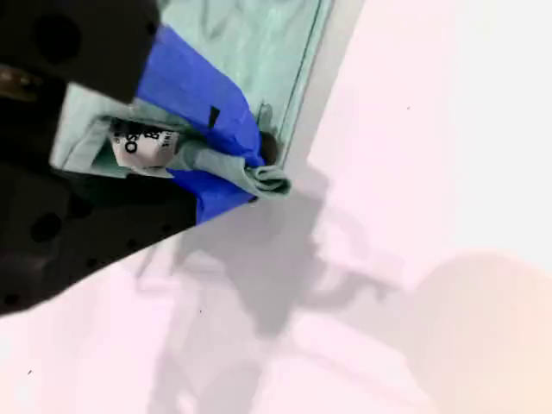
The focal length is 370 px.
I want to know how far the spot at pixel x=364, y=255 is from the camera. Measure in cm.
10.2 cm
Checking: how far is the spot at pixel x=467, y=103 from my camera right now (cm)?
8.7 cm
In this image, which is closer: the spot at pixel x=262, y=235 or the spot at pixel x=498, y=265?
the spot at pixel x=498, y=265
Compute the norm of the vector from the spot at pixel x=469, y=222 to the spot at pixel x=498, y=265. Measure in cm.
1.2 cm
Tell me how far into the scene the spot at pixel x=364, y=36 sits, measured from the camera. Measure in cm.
9.8 cm
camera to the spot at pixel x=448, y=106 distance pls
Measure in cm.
8.9 cm
